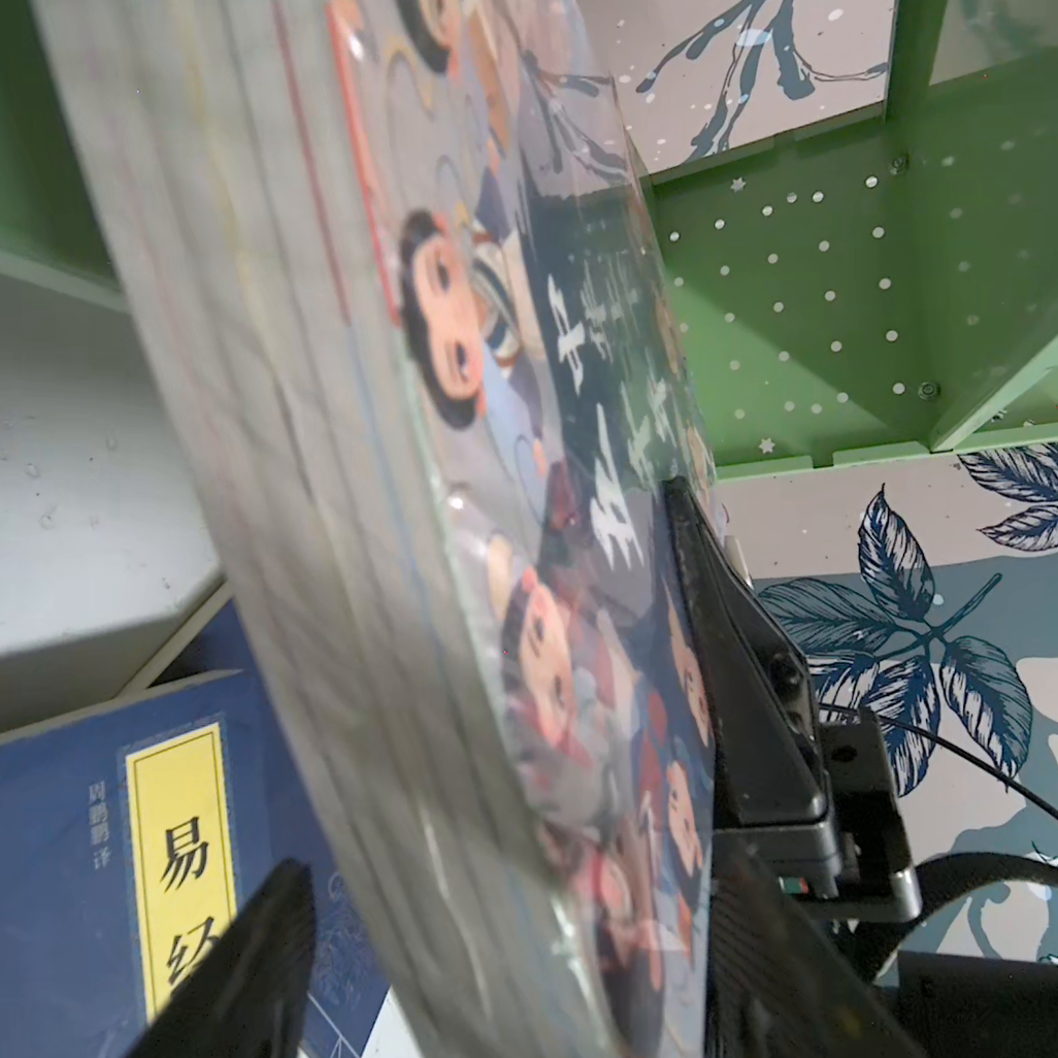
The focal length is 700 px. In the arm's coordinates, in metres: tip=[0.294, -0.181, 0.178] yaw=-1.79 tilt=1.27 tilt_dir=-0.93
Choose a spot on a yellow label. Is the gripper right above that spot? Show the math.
Yellow label: at (176, 775)
Going straight down, the gripper lands at: (507, 890)
Error right in the picture ≈ 0.064 m (measured parallel to the ground, though from here the point appears left of the landing spot)
Error up in the picture ≈ 0.012 m
Picture right, in the arm's axes = (cos(yaw), sin(yaw)) = (cos(-1.79), sin(-1.79)) = (-0.217, -0.976)
Picture up, in the arm's axes = (-sin(yaw), cos(yaw)) = (0.976, -0.217)
Move = error right × picture right + error up × picture up = 0.064 × (-0.217, -0.976) + 0.012 × (0.976, -0.217) = (-0.002, -0.065) m
Goal = tip + move = (0.294, -0.181) + (-0.002, -0.065) = (0.292, -0.246) m
Length of the move = √((-0.002)² + (-0.065)²) = 0.065 m
Lined up (within 0.02 m)? 0.065 ≥ 0.02, so no
